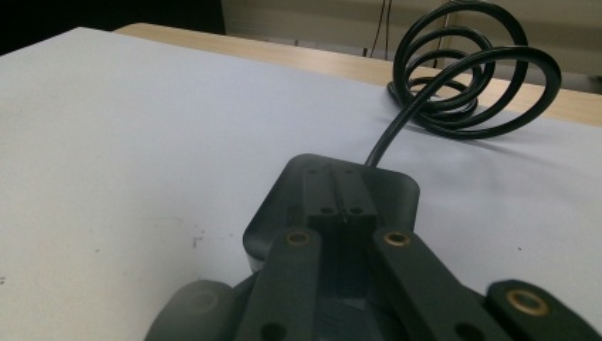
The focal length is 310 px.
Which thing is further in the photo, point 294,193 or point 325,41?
point 325,41

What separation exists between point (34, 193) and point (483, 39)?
13.67 inches

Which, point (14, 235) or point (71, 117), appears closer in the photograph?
point (14, 235)

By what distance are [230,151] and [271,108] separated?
0.065 m

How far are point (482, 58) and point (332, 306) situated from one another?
15.8 centimetres

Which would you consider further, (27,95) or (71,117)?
(27,95)

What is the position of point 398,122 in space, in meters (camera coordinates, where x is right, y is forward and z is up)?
(0.060, 0.186, 0.029)

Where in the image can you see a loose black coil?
(472, 76)

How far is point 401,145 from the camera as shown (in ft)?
0.768

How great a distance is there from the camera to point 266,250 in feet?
0.304

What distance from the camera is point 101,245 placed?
7.26 inches

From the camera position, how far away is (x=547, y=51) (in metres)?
1.118

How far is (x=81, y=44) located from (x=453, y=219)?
0.515m

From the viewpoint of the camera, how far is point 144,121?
28.1 cm

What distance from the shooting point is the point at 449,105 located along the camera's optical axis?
0.240 meters

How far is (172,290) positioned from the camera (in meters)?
0.161

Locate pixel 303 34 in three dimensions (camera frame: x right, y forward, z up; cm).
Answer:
(1.6, 140.7, 62.5)

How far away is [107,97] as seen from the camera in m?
0.317
